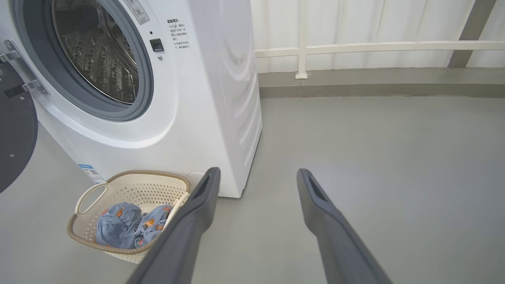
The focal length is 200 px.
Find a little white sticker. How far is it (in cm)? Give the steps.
Location: (93, 174)
Edge pixels: (84, 164), (101, 182)
Apparent span = sqrt((101 - 84)^2 + (182 - 164)^2) = 25 px
True span: about 8.5 cm
Distance = focal length * true span / apparent span = 200 * 8.5 / 25 = 68.0 cm
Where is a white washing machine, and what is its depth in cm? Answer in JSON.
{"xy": [171, 80], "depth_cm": 39.5}
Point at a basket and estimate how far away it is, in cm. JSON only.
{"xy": [150, 188], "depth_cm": 59.4}
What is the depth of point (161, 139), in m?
0.487
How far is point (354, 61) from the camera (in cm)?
115.6
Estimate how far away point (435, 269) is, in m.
0.388
